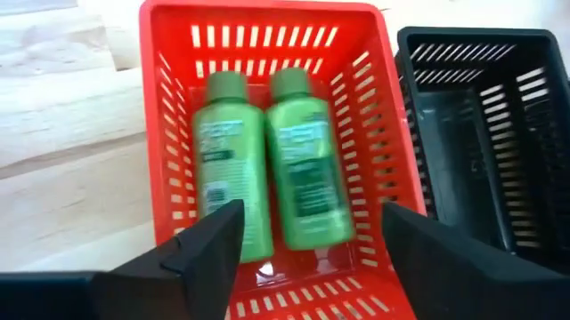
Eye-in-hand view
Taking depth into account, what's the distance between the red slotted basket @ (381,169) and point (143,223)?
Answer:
Approx. 0.129 metres.
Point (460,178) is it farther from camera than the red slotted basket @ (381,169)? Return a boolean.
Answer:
True
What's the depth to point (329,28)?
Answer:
Approx. 0.150 metres.
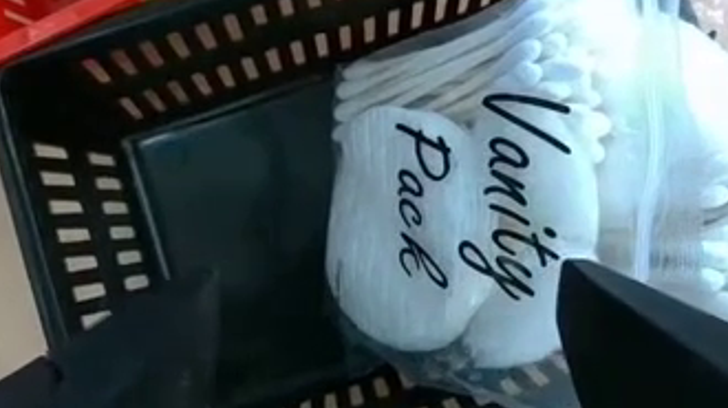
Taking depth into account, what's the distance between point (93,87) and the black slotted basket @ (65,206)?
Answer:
Approx. 0.030 metres.
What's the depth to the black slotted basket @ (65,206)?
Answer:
Approx. 0.169 metres.
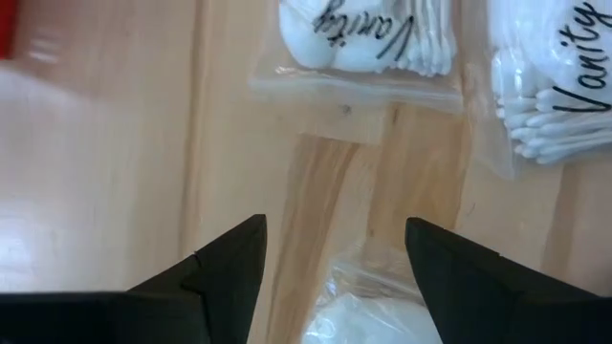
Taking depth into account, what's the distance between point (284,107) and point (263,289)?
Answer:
Approx. 0.098 metres.
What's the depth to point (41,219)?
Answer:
Approx. 0.180 metres.
